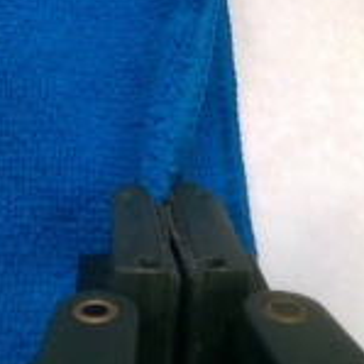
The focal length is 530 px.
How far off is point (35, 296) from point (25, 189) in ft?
0.067

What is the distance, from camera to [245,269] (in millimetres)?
75

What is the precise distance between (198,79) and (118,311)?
5.7 centimetres

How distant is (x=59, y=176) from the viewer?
0.327 feet

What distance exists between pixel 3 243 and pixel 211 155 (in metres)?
0.046

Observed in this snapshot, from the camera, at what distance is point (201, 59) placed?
0.112m

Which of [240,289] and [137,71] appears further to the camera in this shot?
[137,71]

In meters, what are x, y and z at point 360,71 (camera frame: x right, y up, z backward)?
(0.047, 0.029, -0.150)

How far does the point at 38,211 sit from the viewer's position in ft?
0.316

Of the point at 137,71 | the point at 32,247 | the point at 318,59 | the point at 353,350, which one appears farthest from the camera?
the point at 318,59

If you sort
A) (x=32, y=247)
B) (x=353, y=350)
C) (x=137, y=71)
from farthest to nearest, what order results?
(x=137, y=71) → (x=32, y=247) → (x=353, y=350)

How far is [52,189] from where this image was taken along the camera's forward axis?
3.87 inches

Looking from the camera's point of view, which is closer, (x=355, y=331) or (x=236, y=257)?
(x=236, y=257)

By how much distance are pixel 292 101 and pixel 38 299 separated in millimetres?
85

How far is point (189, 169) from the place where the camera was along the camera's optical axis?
0.107 m

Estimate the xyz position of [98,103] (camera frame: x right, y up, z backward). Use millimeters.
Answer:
(-17, 16, -109)

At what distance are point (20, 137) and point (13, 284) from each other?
29 millimetres

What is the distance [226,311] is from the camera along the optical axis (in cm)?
7.5

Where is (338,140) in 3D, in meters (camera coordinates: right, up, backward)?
(0.039, 0.010, -0.141)

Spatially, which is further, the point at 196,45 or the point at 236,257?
the point at 196,45

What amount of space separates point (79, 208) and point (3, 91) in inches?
1.17

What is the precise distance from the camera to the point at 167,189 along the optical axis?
100 mm

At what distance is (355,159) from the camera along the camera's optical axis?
140 mm
